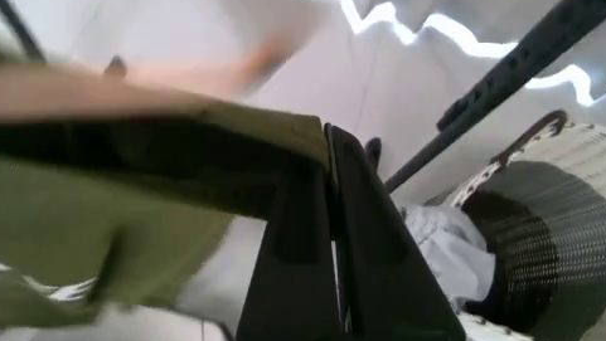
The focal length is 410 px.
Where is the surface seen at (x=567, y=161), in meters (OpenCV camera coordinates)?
(0.493, -0.017, 0.768)

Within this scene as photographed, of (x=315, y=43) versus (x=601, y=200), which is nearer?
(x=601, y=200)

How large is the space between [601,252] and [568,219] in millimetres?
85

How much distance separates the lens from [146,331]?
0.65 metres

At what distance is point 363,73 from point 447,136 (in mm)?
629

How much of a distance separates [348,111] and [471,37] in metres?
0.51

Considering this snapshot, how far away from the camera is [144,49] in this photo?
1.10 metres

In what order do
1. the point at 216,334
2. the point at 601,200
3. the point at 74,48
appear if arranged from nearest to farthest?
the point at 216,334 → the point at 601,200 → the point at 74,48

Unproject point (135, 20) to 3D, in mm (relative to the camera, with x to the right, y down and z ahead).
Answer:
(-482, -432, 1128)

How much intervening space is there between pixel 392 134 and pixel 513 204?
35.4cm

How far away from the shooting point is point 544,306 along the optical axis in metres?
0.88

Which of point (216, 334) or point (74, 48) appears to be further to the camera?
point (74, 48)

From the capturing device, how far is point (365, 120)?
114.6cm

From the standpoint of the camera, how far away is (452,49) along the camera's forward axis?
4.210 ft

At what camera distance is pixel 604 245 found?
0.83m

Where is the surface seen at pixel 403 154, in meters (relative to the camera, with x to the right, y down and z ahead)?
(0.277, -0.047, 1.130)

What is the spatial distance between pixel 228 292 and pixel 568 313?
2.242 feet

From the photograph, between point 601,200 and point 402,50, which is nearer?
point 601,200

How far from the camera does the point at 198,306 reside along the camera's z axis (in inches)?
35.39

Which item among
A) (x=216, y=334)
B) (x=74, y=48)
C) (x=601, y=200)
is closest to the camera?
(x=216, y=334)

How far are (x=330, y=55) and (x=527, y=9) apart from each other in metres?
0.58

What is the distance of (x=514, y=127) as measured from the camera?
123.2 centimetres

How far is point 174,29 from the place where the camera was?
1138 millimetres
